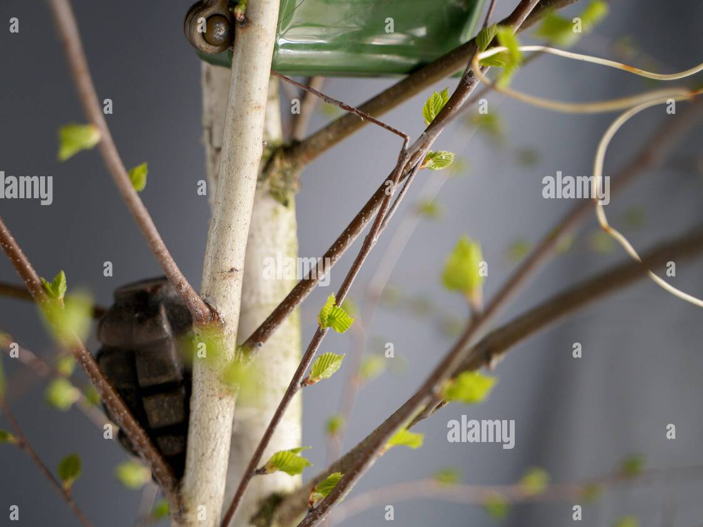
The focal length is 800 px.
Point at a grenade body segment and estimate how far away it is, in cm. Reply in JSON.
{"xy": [150, 362], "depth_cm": 32.7}
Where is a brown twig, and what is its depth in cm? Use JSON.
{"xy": [45, 469], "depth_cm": 35.7}
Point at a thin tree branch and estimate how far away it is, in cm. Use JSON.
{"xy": [315, 345], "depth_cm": 28.9}
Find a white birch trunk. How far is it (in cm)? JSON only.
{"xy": [272, 354], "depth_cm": 38.3}
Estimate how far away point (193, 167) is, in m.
0.528
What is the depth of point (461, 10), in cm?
34.1
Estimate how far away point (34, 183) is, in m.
0.493
